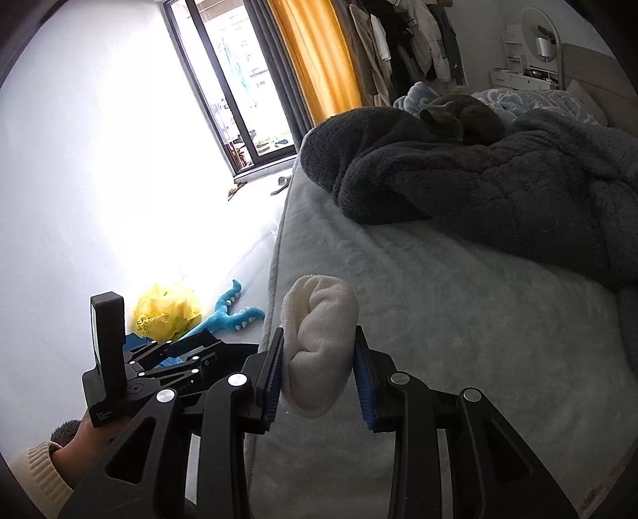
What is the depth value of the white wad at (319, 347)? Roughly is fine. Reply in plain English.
Roughly 11 cm.
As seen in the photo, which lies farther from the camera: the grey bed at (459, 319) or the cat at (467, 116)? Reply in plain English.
Probably the cat.
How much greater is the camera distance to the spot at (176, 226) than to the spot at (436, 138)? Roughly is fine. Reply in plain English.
About 93 cm.
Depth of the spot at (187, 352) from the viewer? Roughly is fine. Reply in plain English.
It's roughly 26 cm from the lens.
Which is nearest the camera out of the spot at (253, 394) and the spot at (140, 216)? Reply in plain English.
The spot at (253, 394) is nearer.
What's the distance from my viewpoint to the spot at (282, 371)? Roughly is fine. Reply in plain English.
Roughly 11 cm from the viewpoint.
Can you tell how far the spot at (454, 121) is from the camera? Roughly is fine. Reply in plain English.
The spot at (454, 121) sits about 38 cm away.
